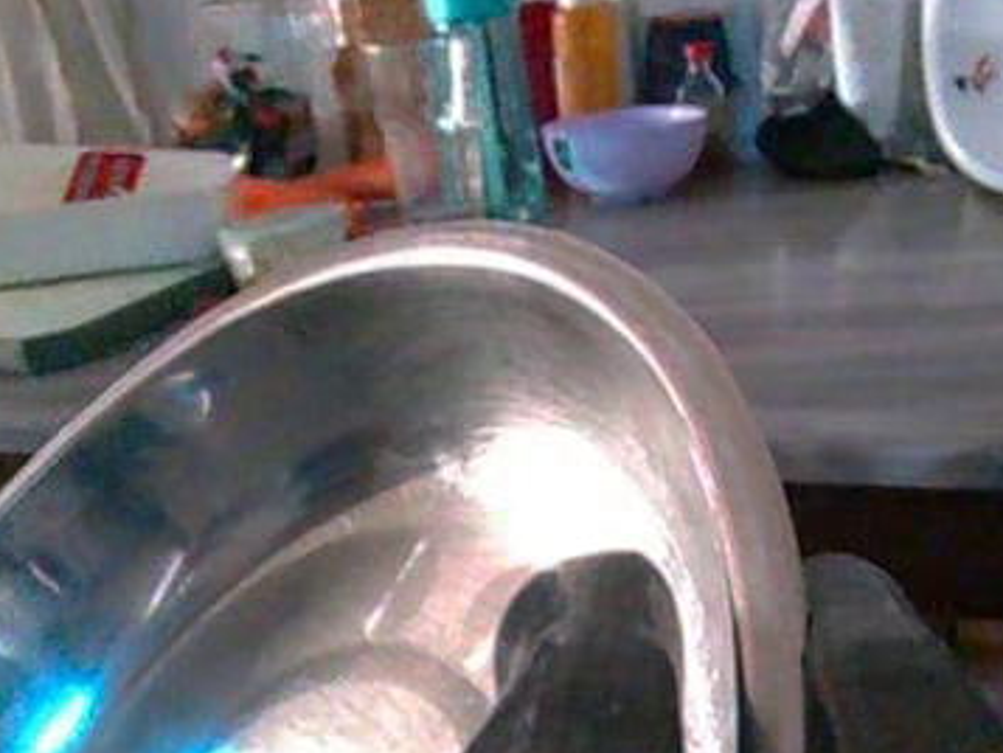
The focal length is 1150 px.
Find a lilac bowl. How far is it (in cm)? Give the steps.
Pixel: (613, 155)
Opposite edges: (550, 160), (701, 149)
Apparent size = √((701 − 550)² + (160 − 149)²) = 151 px
Real size ≈ 12.2 cm
Distance = focal length × real size ÷ apparent size = 1150 × 12.2 ÷ 151 = 92.9 cm
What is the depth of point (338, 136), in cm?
109.8
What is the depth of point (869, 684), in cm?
7.4
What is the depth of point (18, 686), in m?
0.185
